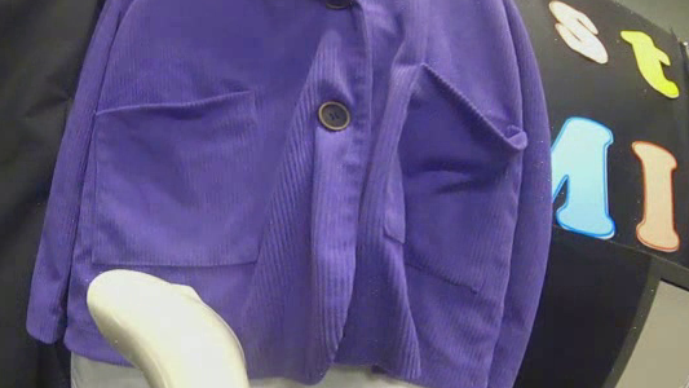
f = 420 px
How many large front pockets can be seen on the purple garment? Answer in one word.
Two
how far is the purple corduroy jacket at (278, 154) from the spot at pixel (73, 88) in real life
80.9cm
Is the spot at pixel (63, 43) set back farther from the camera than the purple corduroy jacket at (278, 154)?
yep
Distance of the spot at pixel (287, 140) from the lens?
28.9cm
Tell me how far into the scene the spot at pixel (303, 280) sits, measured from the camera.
26.3cm
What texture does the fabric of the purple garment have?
Ribbed, like corduroy
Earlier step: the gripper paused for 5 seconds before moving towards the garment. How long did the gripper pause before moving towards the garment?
5 seconds
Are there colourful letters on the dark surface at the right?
Yes, there are
